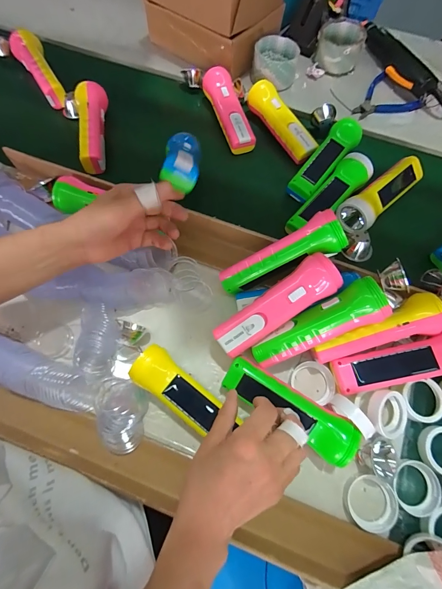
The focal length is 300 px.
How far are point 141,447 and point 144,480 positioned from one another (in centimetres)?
3.4

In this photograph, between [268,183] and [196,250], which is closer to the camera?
[196,250]

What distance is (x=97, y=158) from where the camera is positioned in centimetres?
46.8

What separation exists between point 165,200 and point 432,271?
35.9cm

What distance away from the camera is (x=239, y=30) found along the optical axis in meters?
0.519

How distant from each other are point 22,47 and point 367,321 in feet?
2.409

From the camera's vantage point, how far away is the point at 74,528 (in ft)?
0.893

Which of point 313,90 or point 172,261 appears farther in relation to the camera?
point 313,90

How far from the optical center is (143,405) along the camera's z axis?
37.1 centimetres

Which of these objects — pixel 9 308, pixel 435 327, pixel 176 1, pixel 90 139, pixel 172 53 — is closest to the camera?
pixel 435 327

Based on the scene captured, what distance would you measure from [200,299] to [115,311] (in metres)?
0.115

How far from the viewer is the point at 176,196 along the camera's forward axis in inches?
14.85

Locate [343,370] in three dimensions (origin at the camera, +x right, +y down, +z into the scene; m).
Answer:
(0.145, 0.090, 0.357)

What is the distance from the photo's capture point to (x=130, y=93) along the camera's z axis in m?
0.585

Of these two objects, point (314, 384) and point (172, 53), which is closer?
point (314, 384)

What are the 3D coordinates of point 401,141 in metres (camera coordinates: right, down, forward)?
(0.333, -0.283, 0.557)

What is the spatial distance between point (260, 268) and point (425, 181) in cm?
37.2

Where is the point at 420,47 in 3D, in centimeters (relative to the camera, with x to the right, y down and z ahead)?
(45.2, -56.2, 68.6)

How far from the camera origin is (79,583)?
219 mm

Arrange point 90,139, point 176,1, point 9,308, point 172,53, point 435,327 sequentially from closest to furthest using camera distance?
1. point 435,327
2. point 9,308
3. point 90,139
4. point 176,1
5. point 172,53

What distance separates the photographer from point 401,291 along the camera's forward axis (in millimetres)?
364

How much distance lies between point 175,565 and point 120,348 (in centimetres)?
23.5

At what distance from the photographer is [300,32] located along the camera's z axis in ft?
2.080
